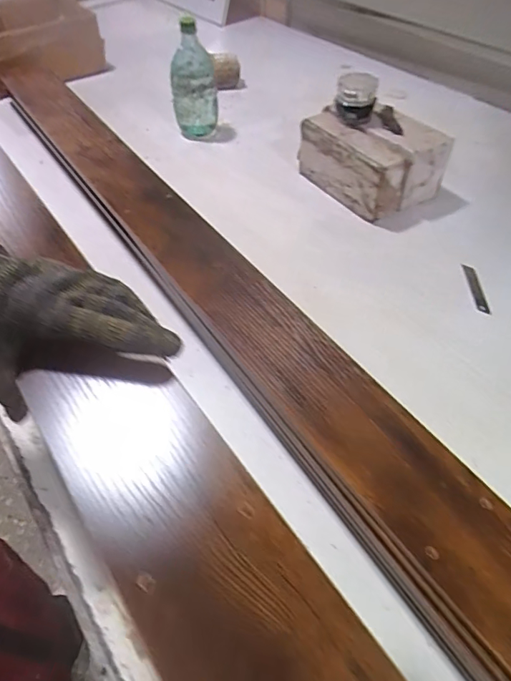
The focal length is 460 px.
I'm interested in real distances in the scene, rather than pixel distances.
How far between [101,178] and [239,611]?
673 mm

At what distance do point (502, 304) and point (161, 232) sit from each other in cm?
48.8

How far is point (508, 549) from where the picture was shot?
1.202ft

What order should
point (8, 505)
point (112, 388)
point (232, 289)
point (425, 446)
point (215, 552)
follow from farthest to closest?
point (8, 505) > point (232, 289) > point (425, 446) > point (112, 388) > point (215, 552)

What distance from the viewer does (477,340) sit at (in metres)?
0.595

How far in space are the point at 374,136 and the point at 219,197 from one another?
0.979 feet

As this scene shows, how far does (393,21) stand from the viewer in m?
1.091

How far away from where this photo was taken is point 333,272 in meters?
0.687

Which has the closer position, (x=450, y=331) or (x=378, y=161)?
(x=450, y=331)

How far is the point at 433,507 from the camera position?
1.283 ft

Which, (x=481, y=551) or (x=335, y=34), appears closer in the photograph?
(x=481, y=551)

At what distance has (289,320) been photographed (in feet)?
1.746

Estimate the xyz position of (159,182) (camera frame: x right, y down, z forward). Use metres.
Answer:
(-0.152, -0.251, 0.727)

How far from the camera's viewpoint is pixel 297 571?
25.8cm

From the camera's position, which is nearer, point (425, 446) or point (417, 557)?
point (417, 557)

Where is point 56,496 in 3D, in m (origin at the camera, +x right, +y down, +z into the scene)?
(-0.204, 0.161, 0.470)

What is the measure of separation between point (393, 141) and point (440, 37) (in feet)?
1.920

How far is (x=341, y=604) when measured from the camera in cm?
24.7

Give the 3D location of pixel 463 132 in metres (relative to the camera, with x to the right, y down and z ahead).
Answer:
(0.468, -0.468, 1.030)

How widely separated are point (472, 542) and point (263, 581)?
210 millimetres

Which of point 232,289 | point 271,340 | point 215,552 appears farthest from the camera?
point 232,289

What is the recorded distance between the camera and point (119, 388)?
0.342 m

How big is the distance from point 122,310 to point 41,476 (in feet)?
0.801
